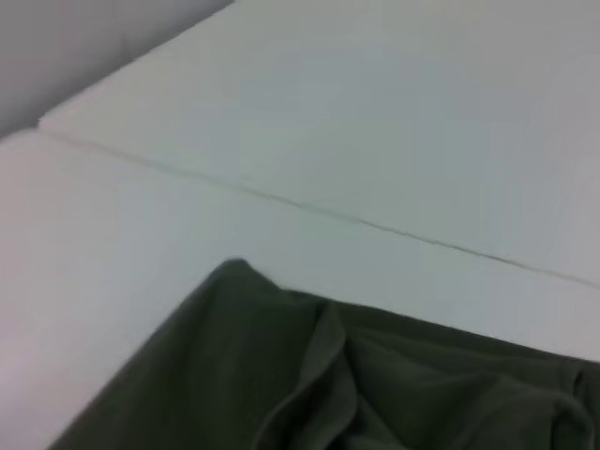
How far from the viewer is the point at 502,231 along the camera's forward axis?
0.374m

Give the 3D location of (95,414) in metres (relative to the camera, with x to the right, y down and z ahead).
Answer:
(-0.117, 0.105, 0.319)

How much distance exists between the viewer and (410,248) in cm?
38.2

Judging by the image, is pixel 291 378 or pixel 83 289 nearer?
pixel 291 378

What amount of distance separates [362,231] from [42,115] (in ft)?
1.732

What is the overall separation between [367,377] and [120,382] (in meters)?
0.145

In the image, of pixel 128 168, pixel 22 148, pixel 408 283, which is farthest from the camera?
pixel 22 148

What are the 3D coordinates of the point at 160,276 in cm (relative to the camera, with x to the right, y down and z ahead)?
(-10.6, 3.7, 41.9)

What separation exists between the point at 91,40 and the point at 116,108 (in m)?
0.145

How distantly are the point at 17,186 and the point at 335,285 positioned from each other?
1.268 feet

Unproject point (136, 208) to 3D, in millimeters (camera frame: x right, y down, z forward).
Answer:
(-148, -16, 501)

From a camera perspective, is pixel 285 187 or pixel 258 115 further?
pixel 258 115

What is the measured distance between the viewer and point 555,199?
388 millimetres

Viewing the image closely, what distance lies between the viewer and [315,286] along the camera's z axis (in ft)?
1.219

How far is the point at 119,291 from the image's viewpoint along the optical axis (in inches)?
16.38

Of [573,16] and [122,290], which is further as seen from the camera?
[573,16]

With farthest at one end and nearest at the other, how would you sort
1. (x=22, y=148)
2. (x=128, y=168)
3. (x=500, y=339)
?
(x=22, y=148), (x=128, y=168), (x=500, y=339)

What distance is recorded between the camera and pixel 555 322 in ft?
1.011

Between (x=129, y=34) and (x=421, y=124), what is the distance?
0.492m

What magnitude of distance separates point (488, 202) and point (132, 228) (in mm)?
285

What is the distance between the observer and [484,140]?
46.3 cm

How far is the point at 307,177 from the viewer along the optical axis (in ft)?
1.571

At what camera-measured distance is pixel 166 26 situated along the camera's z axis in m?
0.844
